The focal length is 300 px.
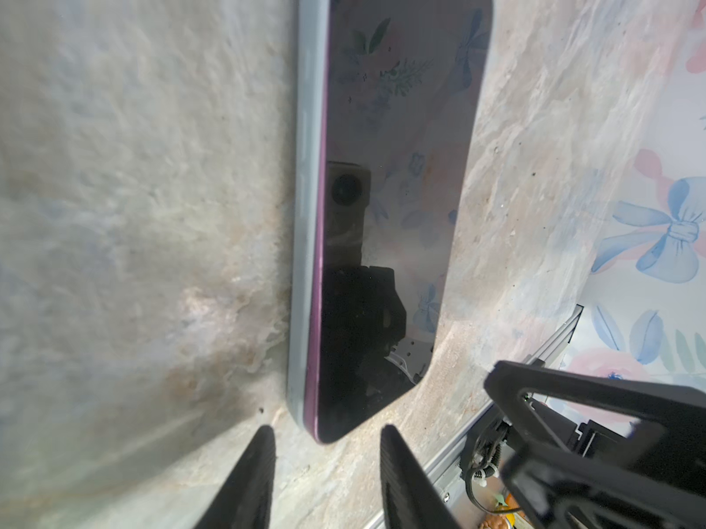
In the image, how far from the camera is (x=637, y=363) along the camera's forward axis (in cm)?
54.2

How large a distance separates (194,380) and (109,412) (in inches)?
0.79

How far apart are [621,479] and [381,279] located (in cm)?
8.0

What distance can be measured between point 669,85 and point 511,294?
451 mm

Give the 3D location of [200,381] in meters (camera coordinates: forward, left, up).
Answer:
(0.083, 0.045, -0.033)

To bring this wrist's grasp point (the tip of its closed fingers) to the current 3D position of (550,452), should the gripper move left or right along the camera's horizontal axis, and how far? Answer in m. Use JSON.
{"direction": "right", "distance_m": 0.065}

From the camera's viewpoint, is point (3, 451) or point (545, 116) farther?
point (545, 116)

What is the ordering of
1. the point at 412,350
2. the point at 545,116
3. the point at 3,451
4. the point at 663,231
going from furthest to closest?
the point at 663,231
the point at 545,116
the point at 412,350
the point at 3,451

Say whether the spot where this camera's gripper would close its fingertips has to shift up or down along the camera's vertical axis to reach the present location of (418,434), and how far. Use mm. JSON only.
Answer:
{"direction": "down", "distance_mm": 62}

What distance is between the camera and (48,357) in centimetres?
5.6

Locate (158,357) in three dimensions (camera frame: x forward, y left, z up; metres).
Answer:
(0.072, 0.051, -0.023)

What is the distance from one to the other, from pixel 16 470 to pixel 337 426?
0.09m

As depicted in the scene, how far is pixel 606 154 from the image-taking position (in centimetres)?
32.8

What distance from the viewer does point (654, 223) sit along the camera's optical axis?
0.50 metres

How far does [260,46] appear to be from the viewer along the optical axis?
0.07 meters

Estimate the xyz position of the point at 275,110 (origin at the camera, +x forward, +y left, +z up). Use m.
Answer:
(0.075, 0.020, 0.037)

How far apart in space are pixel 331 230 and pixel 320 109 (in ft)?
0.10

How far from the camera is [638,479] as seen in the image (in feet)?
0.28

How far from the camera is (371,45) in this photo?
0.08 meters

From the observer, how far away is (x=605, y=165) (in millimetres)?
342

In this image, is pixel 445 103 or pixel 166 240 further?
pixel 445 103

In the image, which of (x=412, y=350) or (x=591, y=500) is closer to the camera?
(x=591, y=500)

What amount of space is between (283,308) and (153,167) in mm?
53

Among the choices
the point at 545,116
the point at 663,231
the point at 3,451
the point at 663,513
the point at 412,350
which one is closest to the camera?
the point at 3,451

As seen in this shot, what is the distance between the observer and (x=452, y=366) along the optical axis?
0.733 ft

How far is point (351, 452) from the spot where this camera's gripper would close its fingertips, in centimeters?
7.8

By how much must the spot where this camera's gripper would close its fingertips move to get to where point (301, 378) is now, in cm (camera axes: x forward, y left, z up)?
(0.6, 0.9, 1.7)
